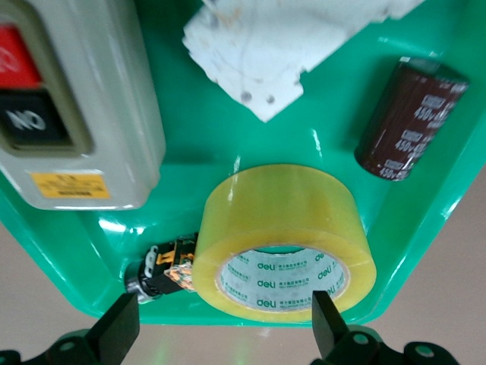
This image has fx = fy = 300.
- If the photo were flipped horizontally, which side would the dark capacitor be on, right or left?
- left
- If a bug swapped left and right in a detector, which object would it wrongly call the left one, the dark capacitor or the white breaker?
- the dark capacitor
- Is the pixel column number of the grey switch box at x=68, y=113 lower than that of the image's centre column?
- yes
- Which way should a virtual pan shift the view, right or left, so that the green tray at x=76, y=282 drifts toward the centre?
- left
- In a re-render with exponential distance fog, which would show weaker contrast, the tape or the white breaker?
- the tape
